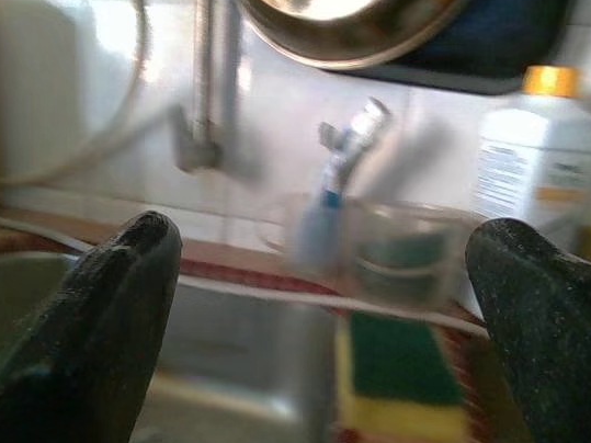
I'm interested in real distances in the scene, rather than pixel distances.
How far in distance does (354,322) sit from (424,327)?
52mm

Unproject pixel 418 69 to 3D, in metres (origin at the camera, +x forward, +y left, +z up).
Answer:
(0.421, -0.117, 0.145)

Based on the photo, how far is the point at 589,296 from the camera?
2.74 inches

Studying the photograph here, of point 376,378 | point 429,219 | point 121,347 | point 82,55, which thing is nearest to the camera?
point 121,347

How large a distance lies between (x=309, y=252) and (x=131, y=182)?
0.246 metres

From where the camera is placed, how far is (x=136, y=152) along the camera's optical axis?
527 millimetres

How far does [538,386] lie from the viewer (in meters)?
0.076

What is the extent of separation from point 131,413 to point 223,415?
0.427m

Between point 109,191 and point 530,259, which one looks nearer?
point 530,259

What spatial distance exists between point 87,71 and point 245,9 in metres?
0.211

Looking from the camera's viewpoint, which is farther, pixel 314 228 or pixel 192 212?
pixel 192 212

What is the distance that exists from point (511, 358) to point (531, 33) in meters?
0.387

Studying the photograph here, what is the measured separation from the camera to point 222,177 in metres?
0.514

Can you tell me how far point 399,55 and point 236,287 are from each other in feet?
0.885

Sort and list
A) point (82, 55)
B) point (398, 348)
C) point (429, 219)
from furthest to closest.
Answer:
point (82, 55), point (429, 219), point (398, 348)

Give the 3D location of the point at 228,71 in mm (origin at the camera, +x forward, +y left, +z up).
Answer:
(482, 74, 166)

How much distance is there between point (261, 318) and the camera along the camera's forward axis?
1.457 feet

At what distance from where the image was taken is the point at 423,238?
38.0cm

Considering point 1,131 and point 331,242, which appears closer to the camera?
point 331,242

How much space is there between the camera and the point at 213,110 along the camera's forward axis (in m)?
0.491

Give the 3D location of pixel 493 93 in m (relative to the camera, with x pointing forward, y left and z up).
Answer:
(0.434, -0.194, 0.125)

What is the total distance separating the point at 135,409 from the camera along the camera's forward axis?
0.077 m

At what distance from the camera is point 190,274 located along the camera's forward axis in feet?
1.480
